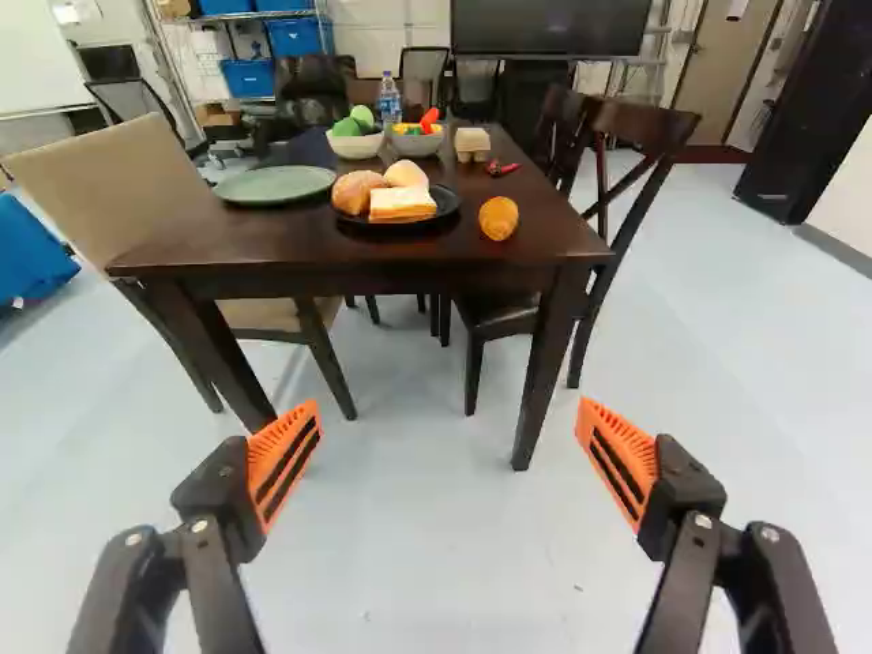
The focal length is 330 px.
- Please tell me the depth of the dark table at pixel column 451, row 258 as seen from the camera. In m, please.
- 0.502 m
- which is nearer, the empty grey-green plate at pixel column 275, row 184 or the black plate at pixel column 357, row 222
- The black plate
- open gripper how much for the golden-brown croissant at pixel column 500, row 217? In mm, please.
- 66 mm
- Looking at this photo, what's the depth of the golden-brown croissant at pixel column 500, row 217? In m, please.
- 0.539 m
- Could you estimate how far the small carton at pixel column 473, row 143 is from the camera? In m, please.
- 0.898 m
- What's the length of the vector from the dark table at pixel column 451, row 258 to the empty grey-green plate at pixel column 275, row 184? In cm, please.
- 52.4 cm
